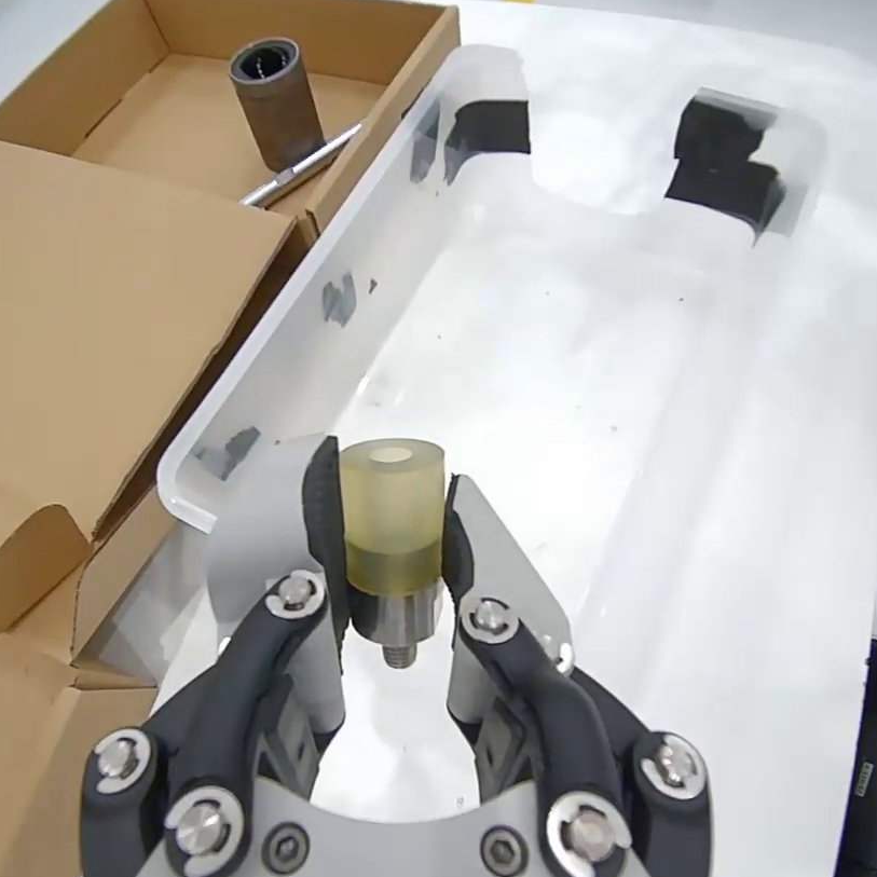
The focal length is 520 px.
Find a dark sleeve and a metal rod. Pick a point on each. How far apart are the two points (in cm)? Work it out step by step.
Dark sleeve: pixel (275, 98), depth ~ 35.0 cm
Metal rod: pixel (304, 165), depth ~ 38.5 cm
Difference across the image ~ 3.1 cm
Depth difference = 38.5 - 35.0 = 3.5 cm
Distance = sqrt(difference across the image**2 + depth difference**2) = sqrt(3.1**2 + 3.5**2) = 4.7 cm
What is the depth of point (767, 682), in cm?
23.6
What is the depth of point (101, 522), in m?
0.25
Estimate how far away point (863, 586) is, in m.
0.24
